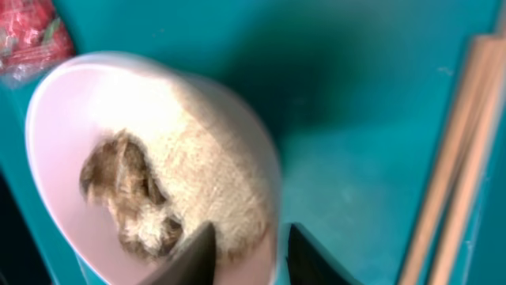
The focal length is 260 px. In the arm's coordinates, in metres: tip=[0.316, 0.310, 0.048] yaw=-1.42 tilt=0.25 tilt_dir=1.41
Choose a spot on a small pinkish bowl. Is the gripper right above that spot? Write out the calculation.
Small pinkish bowl: at (64, 131)
Going straight down, the gripper lands at: (260, 206)
Offset right in the picture ~ -0.094 m
Offset up in the picture ~ 0.028 m
Picture right, in the arm's axes = (cos(yaw), sin(yaw)) = (cos(-1.42), sin(-1.42)) = (0.150, -0.989)
Picture up, in the arm's axes = (-sin(yaw), cos(yaw)) = (0.989, 0.150)
Move = offset right * picture right + offset up * picture up = -0.094 * (0.150, -0.989) + 0.028 * (0.989, 0.150) = (0.014, 0.097) m
Goal = tip + move = (0.316, 0.310) + (0.014, 0.097) = (0.330, 0.407) m
Distance to move = sqrt(0.014**2 + 0.097**2) = 0.098 m
Lined up (within 0.02 m)? 0.098 >= 0.02, so no
